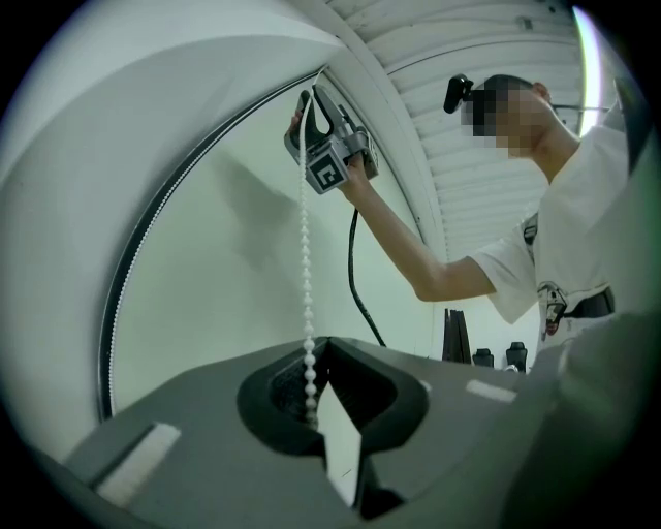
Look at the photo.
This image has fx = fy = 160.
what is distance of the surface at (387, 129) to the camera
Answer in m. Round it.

0.84 metres

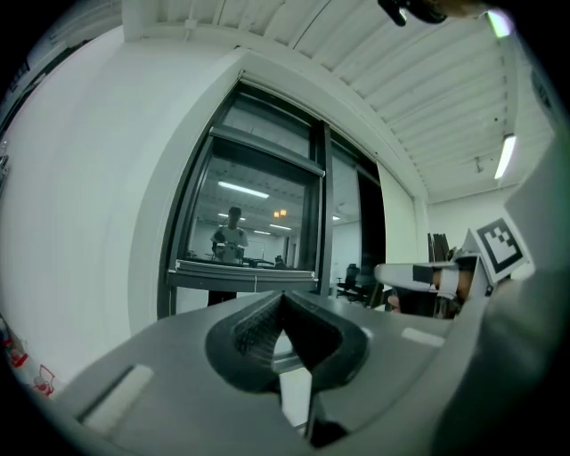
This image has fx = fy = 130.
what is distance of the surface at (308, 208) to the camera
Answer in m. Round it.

0.85 metres

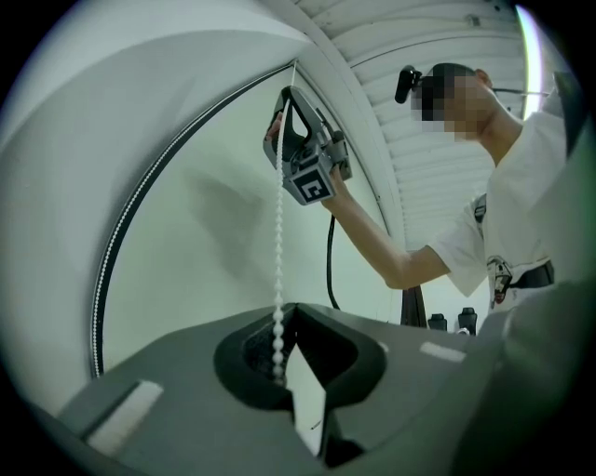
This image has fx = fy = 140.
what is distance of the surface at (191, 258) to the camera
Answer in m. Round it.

0.20 metres

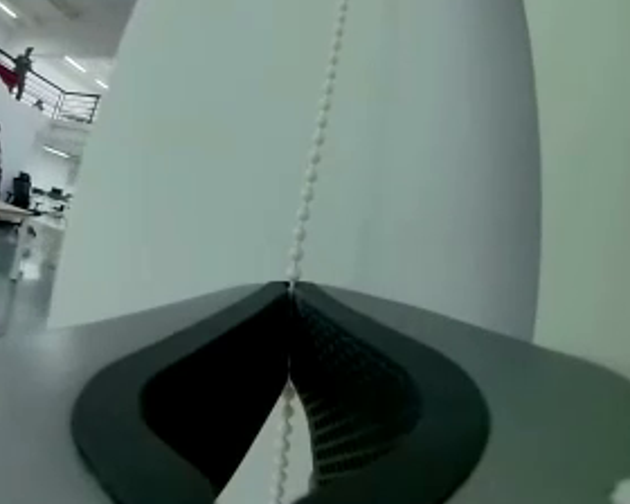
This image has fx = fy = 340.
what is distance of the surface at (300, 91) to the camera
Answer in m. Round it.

0.14 metres

